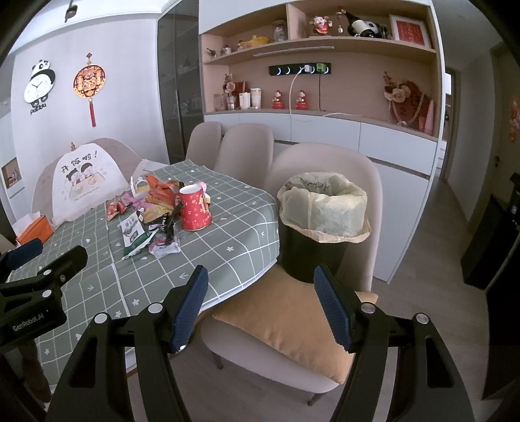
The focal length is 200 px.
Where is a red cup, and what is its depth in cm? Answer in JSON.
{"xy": [195, 214], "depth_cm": 40.5}
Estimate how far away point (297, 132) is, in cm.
109.3
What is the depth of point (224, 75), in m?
1.443
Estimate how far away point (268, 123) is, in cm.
118.5
